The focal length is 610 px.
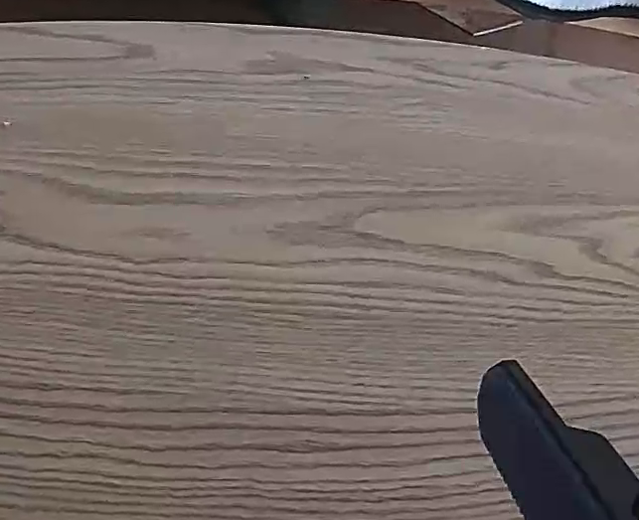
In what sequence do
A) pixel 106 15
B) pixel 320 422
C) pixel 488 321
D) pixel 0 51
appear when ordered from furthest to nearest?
pixel 106 15
pixel 0 51
pixel 488 321
pixel 320 422

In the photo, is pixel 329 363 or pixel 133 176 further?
pixel 133 176

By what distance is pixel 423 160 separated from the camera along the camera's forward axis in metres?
0.33

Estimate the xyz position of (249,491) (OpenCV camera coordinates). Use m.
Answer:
(-0.021, 0.078, 0.194)

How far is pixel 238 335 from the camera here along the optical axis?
0.24m

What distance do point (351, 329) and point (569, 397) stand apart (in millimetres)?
98

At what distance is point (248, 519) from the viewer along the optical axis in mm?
187

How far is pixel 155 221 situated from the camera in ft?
0.89

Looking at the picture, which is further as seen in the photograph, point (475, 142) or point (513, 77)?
point (513, 77)

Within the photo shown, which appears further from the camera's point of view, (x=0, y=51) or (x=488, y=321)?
(x=0, y=51)

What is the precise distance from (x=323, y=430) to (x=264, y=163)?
0.15 metres

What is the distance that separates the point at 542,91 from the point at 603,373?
0.746 feet

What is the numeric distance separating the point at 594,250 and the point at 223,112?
0.22m

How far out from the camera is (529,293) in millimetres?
272

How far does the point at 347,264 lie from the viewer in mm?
269

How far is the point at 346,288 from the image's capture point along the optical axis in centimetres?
26.1

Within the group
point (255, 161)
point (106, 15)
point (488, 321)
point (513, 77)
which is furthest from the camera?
point (106, 15)

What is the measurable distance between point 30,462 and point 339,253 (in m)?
0.16

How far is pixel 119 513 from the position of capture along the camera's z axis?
180 millimetres

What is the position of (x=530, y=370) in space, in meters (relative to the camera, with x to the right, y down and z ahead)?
(0.089, 0.047, 0.243)

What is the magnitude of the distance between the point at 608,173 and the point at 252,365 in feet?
0.83

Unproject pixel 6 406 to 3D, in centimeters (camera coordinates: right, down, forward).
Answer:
(-11.1, 5.6, 19.7)

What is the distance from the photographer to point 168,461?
19.6 cm
